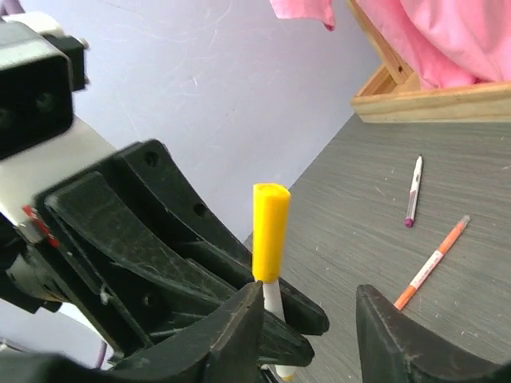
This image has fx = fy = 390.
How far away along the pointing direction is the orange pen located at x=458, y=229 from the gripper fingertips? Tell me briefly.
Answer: About 21 centimeters, forward only.
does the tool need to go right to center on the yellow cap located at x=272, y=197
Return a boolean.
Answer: False
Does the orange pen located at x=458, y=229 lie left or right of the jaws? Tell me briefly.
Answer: Pretty sure it's right.
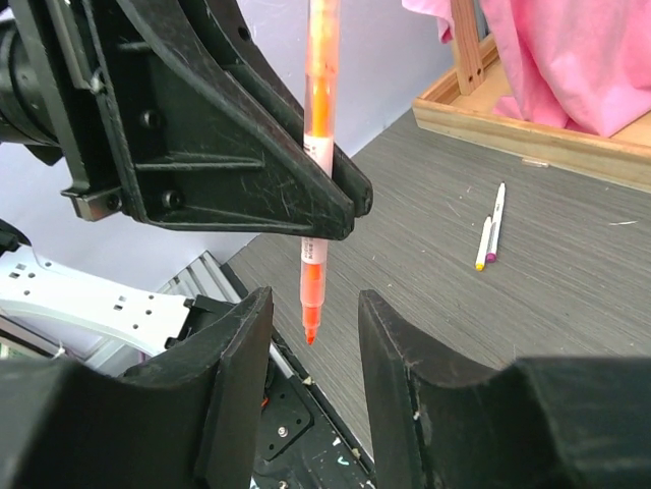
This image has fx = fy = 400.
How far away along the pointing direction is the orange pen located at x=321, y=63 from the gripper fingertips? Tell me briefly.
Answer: About 4 centimeters, forward only.
